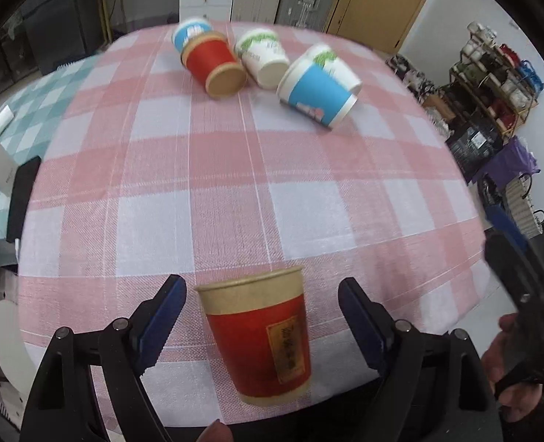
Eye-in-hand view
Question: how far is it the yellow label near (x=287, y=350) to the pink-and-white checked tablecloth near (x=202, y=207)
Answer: ~14.1 centimeters

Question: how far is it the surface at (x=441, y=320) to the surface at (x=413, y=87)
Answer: ~198.3 centimeters

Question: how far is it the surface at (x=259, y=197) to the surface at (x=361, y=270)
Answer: ~12.3 centimeters

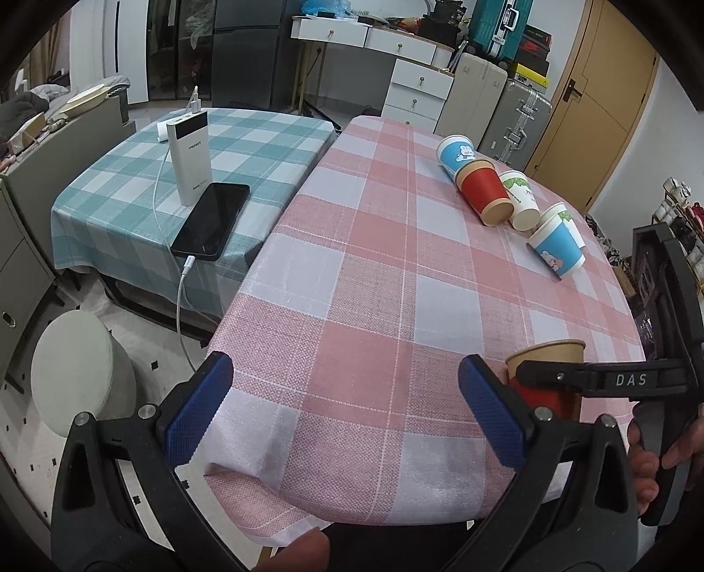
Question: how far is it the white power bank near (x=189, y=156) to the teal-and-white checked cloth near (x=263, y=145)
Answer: ~25.2 centimeters

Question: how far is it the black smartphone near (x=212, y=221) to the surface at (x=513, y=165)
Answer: ~180.5 centimeters

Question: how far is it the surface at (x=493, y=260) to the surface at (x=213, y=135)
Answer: ~68.0 centimeters

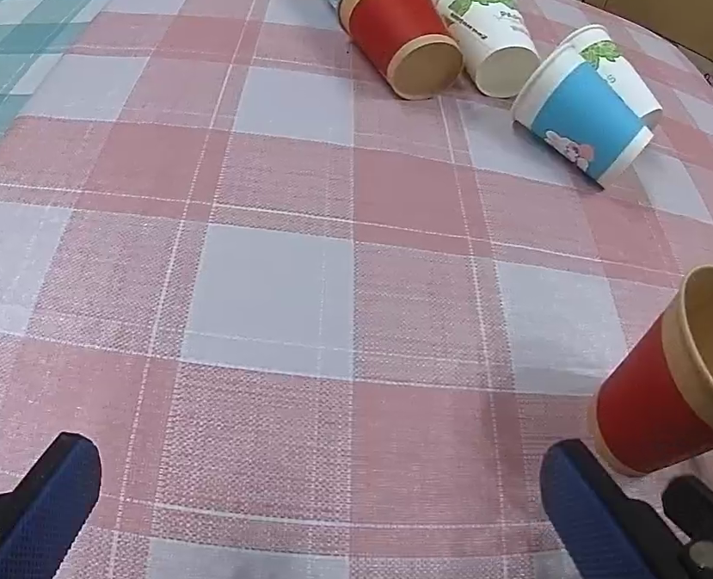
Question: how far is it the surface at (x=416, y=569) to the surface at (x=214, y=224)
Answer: ~18.3 centimeters

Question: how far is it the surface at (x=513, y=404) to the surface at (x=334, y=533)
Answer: ~10.0 centimeters

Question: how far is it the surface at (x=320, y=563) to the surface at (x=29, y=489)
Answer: ~12.4 centimeters

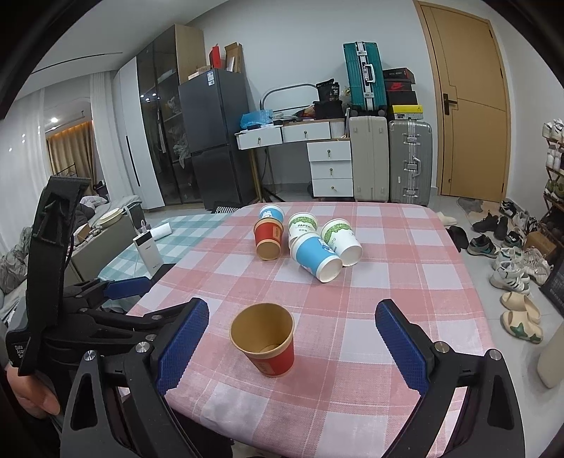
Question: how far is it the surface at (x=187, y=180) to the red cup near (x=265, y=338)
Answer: ~251.3 centimeters

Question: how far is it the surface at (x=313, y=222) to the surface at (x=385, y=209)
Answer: ~28.9 centimeters

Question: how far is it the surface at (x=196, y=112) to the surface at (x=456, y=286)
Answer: ~230.2 centimeters

